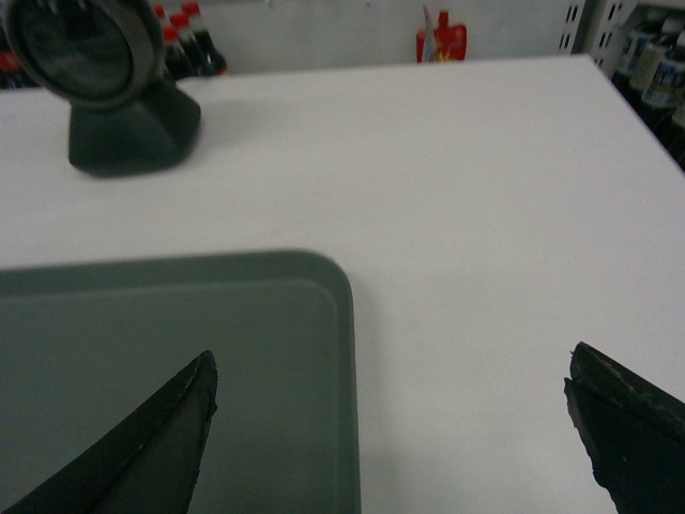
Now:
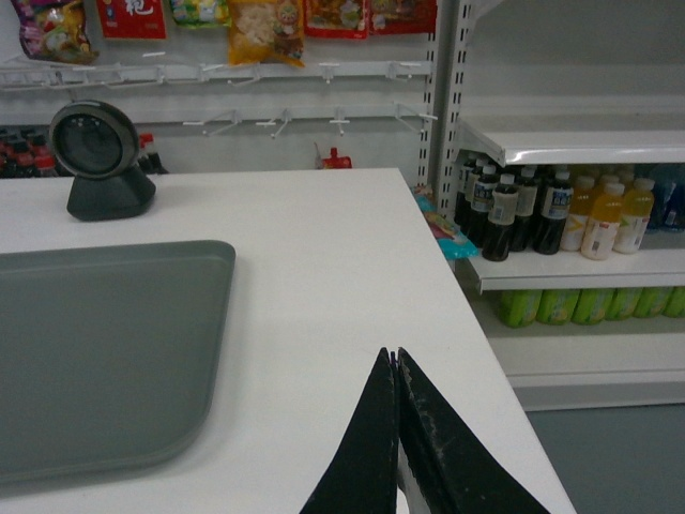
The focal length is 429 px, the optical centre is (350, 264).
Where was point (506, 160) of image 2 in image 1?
out of view
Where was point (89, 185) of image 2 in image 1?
[95, 122]
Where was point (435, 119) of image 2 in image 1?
out of view
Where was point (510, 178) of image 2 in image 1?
out of view
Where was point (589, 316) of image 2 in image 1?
out of view
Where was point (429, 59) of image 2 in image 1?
out of view
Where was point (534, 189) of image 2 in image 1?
out of view
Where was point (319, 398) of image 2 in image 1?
out of view
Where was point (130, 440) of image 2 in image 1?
out of view
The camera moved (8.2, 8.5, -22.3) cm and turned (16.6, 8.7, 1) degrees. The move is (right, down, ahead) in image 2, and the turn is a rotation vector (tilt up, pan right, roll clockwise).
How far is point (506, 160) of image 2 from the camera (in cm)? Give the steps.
Match in image 1: out of view, so can't triangulate
Depth by eye: about 85.6 cm
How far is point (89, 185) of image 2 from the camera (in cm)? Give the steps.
Match in image 1: (95, 122)
Lens distortion: small
Corrected for the turn = (95, 122) rotated by (-16.6, -8.7, -1) degrees = (13, 249)
Shift in x = 13 - 89 = -76 px
Pixels from centre = 13 - 350 = -337 px
Depth = (focal length * move right - pixels from centre * move ahead) / shift = (429 * 8.2 - (-337) * (-22.3)) / (-76) = (3517.8 - 7515.1) / (-76) = -3997.3 / (-76) = 52.6 cm
